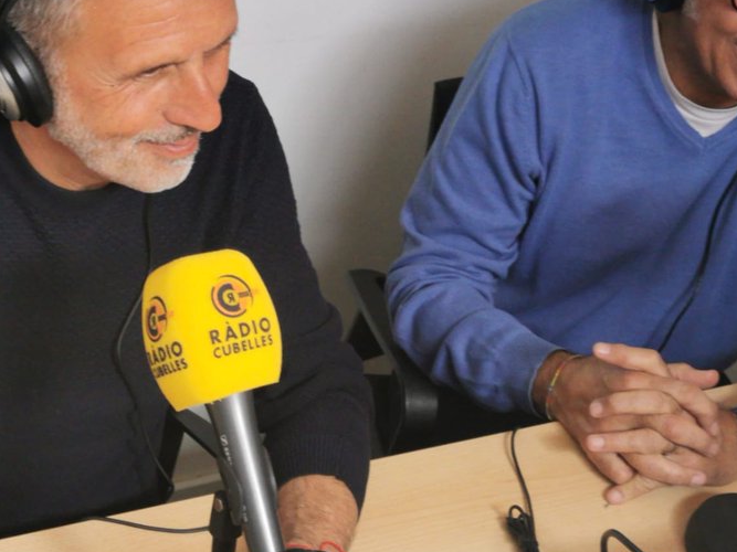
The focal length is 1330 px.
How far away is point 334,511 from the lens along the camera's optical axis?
4.31 feet

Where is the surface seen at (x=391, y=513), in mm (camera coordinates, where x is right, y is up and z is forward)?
(24, -244, 1367)

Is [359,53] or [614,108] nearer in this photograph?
[614,108]

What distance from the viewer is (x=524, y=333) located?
1663mm

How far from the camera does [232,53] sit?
2155 mm

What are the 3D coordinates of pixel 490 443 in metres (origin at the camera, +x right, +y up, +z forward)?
(0.13, -0.19, 1.48)

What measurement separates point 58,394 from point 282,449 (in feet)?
0.83

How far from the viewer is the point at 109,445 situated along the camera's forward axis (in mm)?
1517

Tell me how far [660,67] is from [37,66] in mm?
904

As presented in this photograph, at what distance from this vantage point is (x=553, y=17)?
1798mm

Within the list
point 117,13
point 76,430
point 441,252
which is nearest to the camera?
point 117,13

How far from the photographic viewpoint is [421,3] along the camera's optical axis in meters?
2.31

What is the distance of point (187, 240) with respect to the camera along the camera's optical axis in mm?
1462

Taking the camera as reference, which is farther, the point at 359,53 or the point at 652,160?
the point at 359,53

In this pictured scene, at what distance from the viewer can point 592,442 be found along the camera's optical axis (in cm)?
144

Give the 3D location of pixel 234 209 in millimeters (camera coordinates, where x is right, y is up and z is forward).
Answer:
(-149, 74, 1477)

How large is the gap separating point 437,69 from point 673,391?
107 centimetres

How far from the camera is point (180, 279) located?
0.95m

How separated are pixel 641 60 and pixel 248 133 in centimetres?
60

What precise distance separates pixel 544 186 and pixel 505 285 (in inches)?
7.1

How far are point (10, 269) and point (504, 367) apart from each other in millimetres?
613

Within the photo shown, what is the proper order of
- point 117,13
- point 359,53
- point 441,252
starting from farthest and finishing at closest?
1. point 359,53
2. point 441,252
3. point 117,13

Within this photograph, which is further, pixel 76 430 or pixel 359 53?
pixel 359 53
